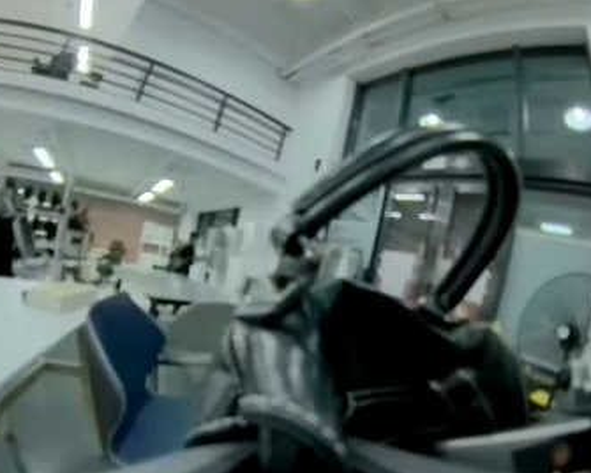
depth gap the surface at (399,191) vs the surface at (119,385) ... 9.8 feet
which farther the surface at (143,390) or the surface at (242,163) ... The surface at (242,163)
camera depth of the surface at (330,140) ... 13.7 feet
camera range to the surface at (203,136) ... 12.3 feet
the surface at (468,87) camera distance ... 10.7 feet
